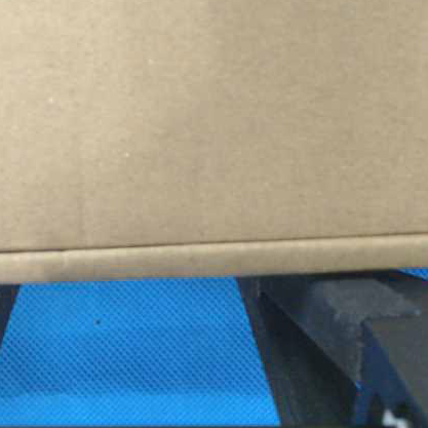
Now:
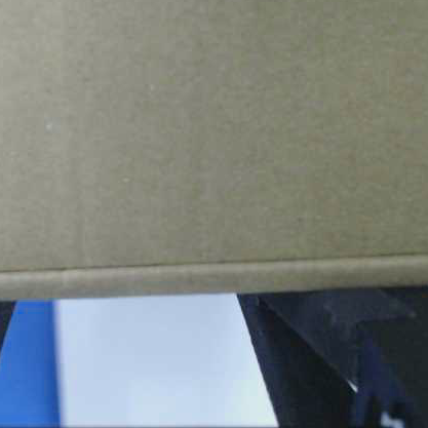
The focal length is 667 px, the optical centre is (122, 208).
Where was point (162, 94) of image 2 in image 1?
moved
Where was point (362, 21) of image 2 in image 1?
moved
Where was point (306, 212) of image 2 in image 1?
moved
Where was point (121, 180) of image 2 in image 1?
moved
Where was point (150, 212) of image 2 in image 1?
moved
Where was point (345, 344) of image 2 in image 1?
on the gripper
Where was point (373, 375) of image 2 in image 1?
on the gripper
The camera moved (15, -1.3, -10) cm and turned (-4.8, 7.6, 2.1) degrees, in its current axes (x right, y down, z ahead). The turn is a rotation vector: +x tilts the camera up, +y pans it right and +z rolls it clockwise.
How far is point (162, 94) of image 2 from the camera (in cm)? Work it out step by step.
Same point in image 1: it moved, so can't triangulate
Depth ≈ 8.7 cm
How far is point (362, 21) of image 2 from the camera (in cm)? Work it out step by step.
Same point in image 1: it moved, so can't triangulate
Depth ≈ 8.4 cm
